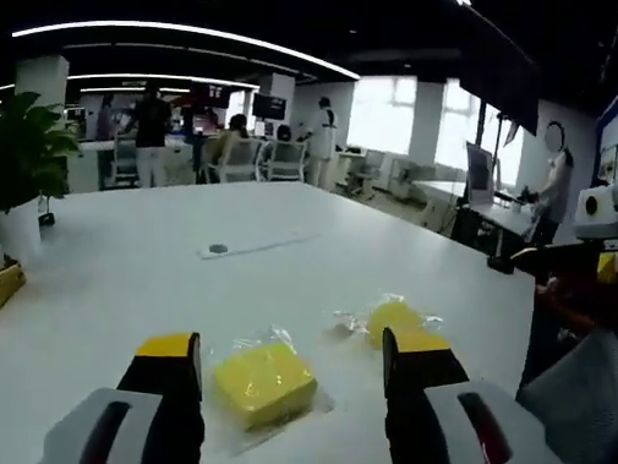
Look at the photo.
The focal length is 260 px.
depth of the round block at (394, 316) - 0.342 meters
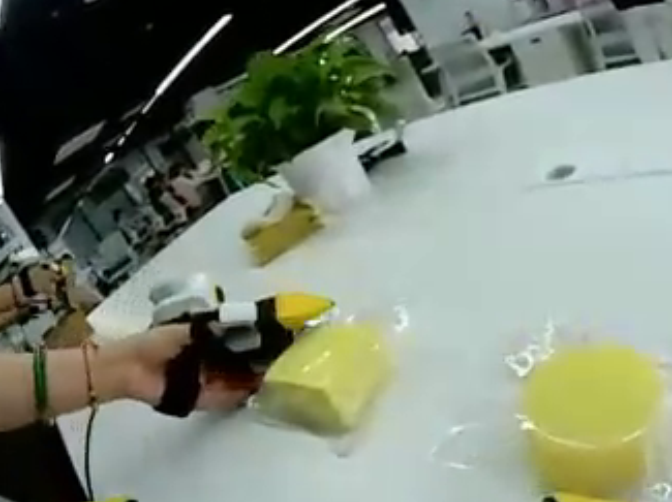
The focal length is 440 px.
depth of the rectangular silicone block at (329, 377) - 0.300 meters
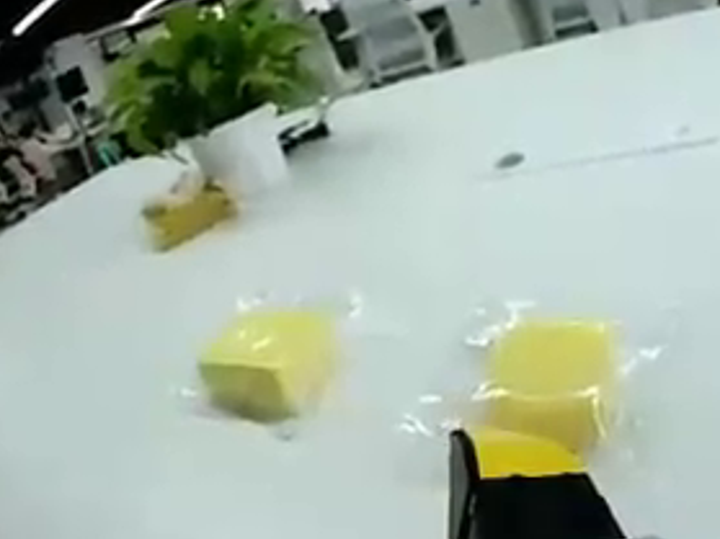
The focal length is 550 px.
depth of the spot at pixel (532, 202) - 0.515 meters
